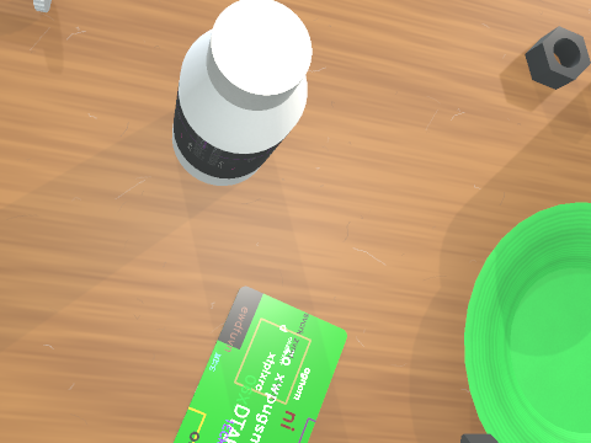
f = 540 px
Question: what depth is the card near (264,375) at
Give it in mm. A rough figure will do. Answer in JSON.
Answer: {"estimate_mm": 232}

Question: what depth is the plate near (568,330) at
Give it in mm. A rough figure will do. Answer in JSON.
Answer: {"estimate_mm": 271}

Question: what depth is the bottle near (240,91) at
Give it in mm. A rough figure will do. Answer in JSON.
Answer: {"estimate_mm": 153}

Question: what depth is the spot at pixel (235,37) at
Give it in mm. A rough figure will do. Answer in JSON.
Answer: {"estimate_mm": 153}

